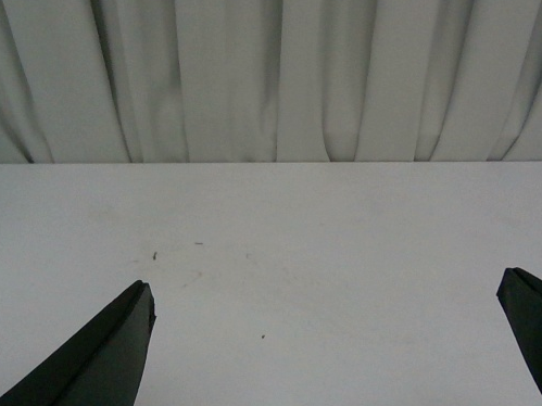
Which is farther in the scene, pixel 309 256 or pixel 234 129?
pixel 234 129

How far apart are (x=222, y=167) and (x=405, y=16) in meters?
0.354

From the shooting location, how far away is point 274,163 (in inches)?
28.37

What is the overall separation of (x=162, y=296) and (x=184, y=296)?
0.023m

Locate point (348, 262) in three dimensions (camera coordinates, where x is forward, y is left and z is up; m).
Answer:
(0.512, -0.091, -0.069)

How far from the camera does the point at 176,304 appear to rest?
45.7cm

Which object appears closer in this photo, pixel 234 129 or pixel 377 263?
pixel 377 263

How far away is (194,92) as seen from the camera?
602mm

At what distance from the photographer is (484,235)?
56.0cm

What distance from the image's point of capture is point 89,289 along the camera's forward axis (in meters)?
0.477

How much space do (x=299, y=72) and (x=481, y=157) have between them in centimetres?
31.1

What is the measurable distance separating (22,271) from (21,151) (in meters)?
0.264

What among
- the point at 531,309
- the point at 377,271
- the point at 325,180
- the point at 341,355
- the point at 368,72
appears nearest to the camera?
the point at 531,309

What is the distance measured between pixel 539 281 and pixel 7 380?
0.436 m

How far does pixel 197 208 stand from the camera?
0.609m

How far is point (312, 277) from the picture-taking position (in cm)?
49.0

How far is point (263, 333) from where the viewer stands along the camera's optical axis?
42.4 centimetres

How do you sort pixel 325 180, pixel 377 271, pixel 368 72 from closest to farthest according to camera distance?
pixel 377 271 → pixel 368 72 → pixel 325 180

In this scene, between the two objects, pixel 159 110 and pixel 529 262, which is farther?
pixel 159 110

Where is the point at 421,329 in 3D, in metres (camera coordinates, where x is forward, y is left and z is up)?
(0.427, -0.148, -0.124)

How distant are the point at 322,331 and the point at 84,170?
485 mm

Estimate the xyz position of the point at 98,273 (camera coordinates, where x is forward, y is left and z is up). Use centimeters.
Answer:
(49.8, 19.8, -8.0)

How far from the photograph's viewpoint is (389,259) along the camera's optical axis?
20.29 inches
